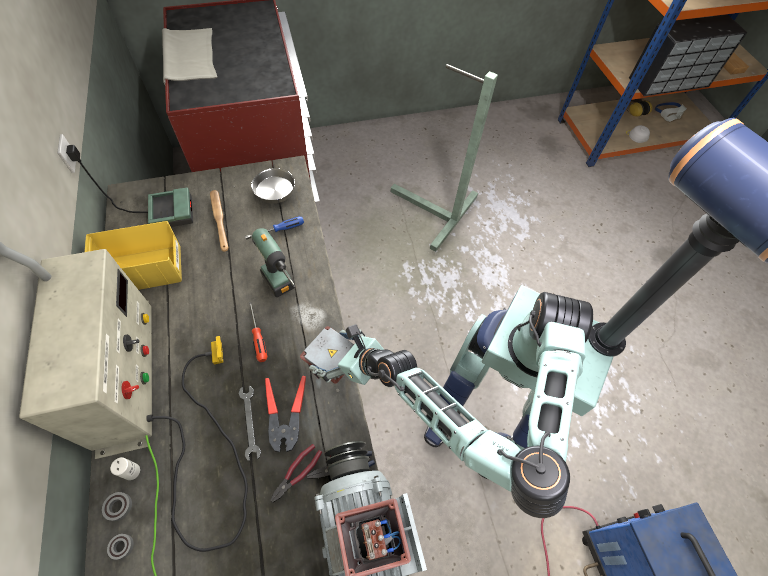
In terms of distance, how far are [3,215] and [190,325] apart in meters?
0.517

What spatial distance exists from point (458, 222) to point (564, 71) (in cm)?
142.0

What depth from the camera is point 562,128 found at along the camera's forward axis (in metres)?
3.114

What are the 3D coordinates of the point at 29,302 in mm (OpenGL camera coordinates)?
(-828, -34, -1102)

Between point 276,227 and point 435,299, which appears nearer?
point 276,227

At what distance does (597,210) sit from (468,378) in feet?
5.875

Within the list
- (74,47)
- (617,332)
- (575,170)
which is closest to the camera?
(617,332)

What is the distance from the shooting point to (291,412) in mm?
1264

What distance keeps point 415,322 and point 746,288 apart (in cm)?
178.3

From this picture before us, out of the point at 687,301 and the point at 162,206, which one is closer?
the point at 162,206

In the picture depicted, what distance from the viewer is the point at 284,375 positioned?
1.329 m

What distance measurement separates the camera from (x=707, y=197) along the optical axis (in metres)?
0.677

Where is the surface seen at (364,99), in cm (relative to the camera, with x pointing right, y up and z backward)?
(-12.2, 117.8, -295.0)

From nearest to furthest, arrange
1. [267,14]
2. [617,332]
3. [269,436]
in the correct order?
[617,332]
[269,436]
[267,14]

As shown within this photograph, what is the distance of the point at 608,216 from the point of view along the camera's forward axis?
2731 mm

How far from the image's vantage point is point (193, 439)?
1230 millimetres

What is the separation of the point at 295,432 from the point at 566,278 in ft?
5.875

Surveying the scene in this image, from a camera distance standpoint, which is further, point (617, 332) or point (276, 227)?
point (276, 227)

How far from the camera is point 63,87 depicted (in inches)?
59.79

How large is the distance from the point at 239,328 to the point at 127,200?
0.670 m

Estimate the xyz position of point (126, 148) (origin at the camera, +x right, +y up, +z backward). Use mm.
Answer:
(-1102, 597, -2020)

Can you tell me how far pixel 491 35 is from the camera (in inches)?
110.04

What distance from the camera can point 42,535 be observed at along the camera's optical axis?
984mm
